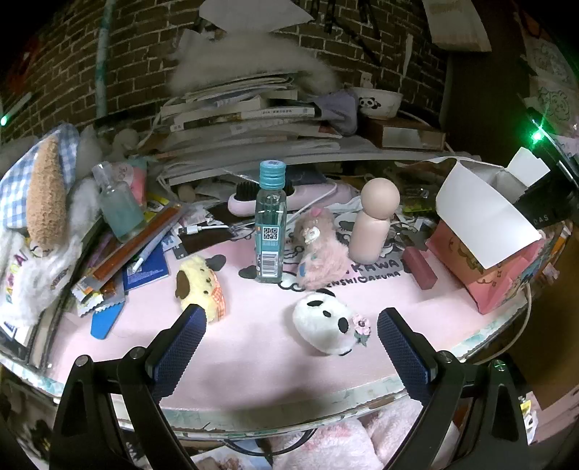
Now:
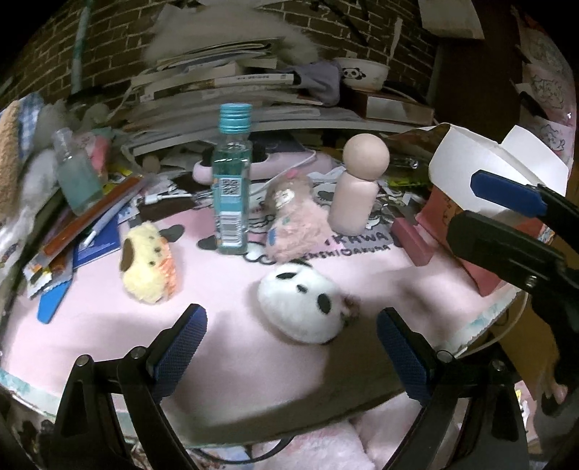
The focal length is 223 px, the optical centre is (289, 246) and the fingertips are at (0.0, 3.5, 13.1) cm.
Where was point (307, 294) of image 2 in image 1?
[331, 318]
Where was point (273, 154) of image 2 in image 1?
[298, 187]
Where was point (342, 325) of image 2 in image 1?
[356, 341]
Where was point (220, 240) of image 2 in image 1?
[260, 272]
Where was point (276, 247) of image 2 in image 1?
[306, 279]
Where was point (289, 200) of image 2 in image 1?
[316, 237]
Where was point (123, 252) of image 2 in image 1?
[177, 282]
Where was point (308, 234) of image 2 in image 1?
[331, 269]
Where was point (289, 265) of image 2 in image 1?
[316, 294]
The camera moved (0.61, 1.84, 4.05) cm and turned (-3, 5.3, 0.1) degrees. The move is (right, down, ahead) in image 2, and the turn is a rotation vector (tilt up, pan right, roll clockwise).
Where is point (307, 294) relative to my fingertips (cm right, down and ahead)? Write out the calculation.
In image 1: (331, 318)
Lens distortion: too large to triangulate
Depth ≈ 12.4 cm
Right of the camera = (x − centre x) × depth / focal length = (307 − 289) × 12.4 / 223 = 1.0 cm
Down from the camera = (y − centre y) × depth / focal length = (294 − 246) × 12.4 / 223 = 2.7 cm
From the fingertips = (right, down, depth) − fingertips = (1.0, 2.7, 12.4) − (0.0, 3.5, 13.1) = (1.0, -0.8, -0.7) cm
Between the fingers? yes
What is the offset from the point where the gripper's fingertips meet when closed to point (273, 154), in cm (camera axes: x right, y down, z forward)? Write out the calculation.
In image 1: (298, 187)
Lens distortion: too large to triangulate
Depth ≈ 28.1 cm
Right of the camera ≈ -2.1 cm
Down from the camera ≈ -12.4 cm
From the fingertips = (right, down, depth) − fingertips = (-2.1, -12.4, 28.1) − (0.0, 3.5, 13.1) = (-2.1, -15.9, 15.0) cm
Between the fingers? no
